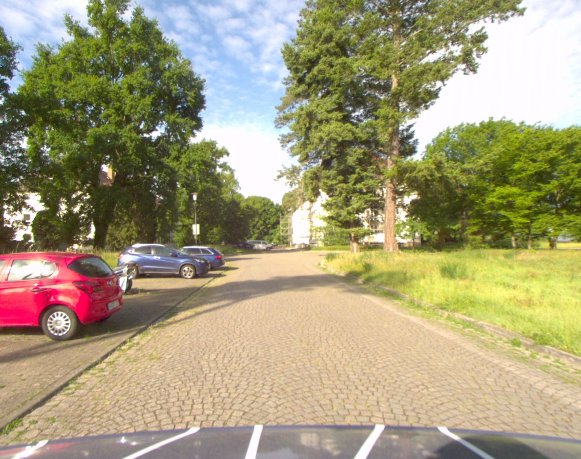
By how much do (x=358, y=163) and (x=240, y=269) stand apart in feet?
45.4

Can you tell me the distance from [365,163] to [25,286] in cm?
2977

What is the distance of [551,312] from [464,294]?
2091 mm

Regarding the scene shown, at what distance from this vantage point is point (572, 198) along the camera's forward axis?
115 ft

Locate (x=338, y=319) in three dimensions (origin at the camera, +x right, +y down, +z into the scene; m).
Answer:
(0.95, 1.88, 7.47)

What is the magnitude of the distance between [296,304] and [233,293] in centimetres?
305

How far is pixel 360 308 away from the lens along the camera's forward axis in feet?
30.2

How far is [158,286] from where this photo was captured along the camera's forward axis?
14002 mm

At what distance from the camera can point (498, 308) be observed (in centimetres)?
734

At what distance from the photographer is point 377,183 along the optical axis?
1111 inches

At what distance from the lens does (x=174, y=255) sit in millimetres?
15692

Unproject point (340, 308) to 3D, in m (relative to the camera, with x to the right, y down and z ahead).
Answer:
(1.17, 1.96, 8.93)

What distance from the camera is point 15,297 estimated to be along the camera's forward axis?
5484mm

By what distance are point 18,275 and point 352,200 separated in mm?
24976

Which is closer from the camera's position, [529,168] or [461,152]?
[529,168]

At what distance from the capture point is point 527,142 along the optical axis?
3387 cm

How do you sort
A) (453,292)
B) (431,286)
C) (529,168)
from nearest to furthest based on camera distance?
(453,292) < (431,286) < (529,168)

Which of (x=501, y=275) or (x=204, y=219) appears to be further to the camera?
(x=204, y=219)

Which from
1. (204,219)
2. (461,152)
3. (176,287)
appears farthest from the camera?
(204,219)

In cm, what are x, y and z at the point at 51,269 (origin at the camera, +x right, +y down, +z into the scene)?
(-410, 69, 574)

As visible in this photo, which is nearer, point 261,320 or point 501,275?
point 261,320

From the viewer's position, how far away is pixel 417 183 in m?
24.9

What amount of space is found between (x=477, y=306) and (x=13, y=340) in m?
9.08
